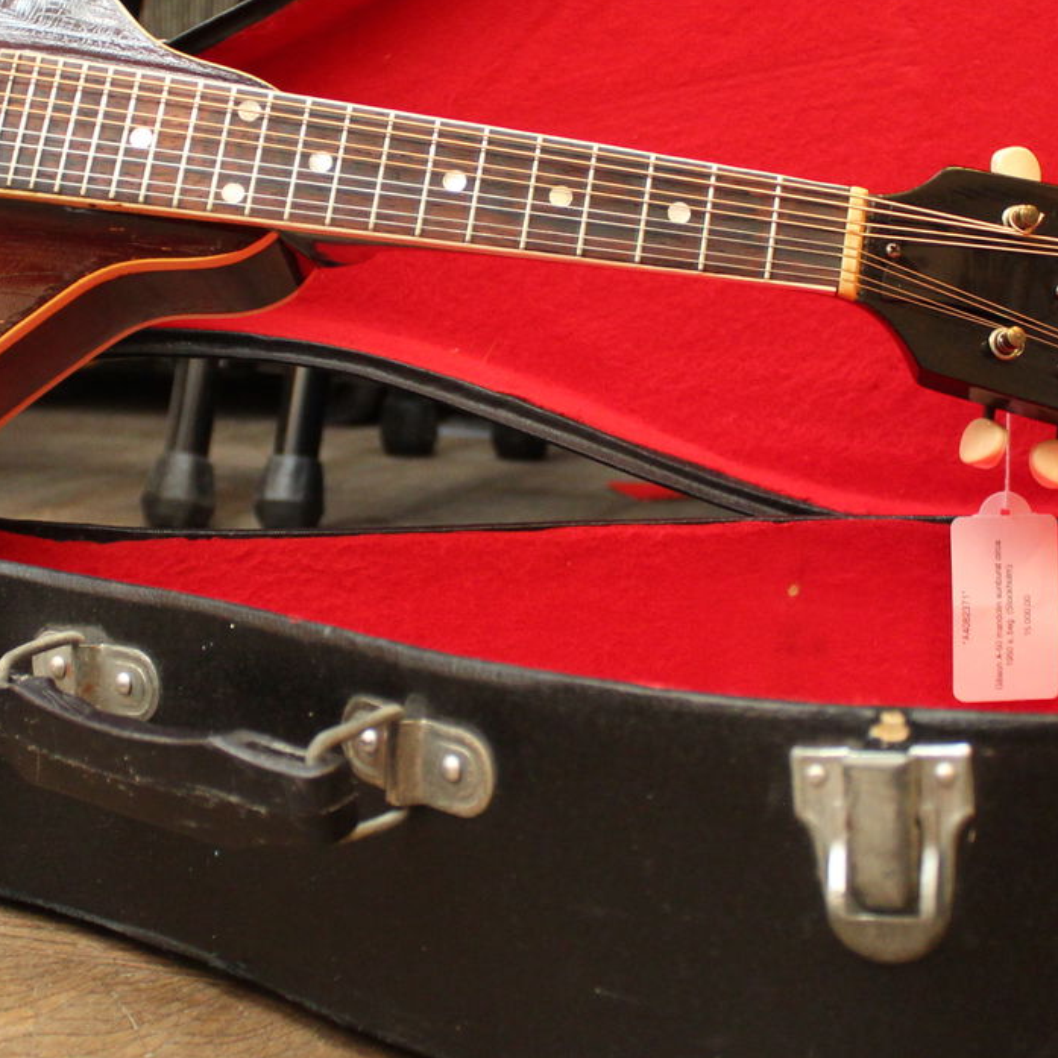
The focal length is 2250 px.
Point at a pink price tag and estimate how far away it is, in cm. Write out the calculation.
Location: (1005, 603)
Edges: (1002, 491), (1008, 703)
Apparent span = √((1008 - 1002)² + (703 - 491)²) = 212 px
Real span ≈ 6.9 cm
Distance = focal length · real span / apparent span = 2250 · 6.9 / 212 = 73.2 cm
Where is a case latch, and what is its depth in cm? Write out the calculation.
Location: (887, 838)
Edges: (876, 749), (899, 960)
Apparent span = √((899 - 876)² + (960 - 749)²) = 212 px
Real span ≈ 5.0 cm
Distance = focal length · real span / apparent span = 2250 · 5.0 / 212 = 53.1 cm
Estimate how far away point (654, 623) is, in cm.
78.0
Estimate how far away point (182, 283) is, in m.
0.753
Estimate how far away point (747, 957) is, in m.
0.539
